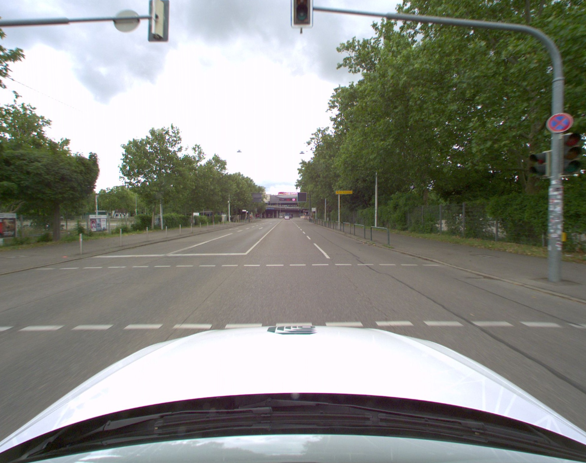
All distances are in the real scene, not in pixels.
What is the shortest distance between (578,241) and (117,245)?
19.7m

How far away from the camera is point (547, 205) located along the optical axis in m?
11.1

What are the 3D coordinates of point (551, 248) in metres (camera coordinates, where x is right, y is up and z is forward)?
(9.59, -0.59, 11.14)

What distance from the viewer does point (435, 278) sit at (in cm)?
726

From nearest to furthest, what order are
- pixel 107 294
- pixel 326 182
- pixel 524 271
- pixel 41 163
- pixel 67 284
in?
1. pixel 107 294
2. pixel 67 284
3. pixel 524 271
4. pixel 41 163
5. pixel 326 182

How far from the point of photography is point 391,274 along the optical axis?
7.75 metres

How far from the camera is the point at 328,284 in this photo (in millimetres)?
6580

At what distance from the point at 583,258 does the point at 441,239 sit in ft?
22.8

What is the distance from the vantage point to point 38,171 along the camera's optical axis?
43.3 ft

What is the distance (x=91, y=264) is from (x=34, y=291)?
398 cm

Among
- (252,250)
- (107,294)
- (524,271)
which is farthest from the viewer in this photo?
(252,250)

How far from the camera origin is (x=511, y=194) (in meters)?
13.0

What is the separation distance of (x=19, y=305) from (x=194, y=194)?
114 feet

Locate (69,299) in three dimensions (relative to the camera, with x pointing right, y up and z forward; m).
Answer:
(-4.22, -1.26, 5.53)

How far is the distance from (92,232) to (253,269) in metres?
17.2

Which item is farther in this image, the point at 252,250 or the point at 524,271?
the point at 252,250

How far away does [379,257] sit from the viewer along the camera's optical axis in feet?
35.6

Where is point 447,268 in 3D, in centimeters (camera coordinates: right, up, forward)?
(451, -106, 878)

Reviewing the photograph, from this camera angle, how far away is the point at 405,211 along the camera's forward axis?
2481cm

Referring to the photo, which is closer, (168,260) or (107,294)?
(107,294)

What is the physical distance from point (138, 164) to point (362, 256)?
2077 centimetres

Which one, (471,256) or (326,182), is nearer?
(471,256)

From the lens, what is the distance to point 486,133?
10353 millimetres
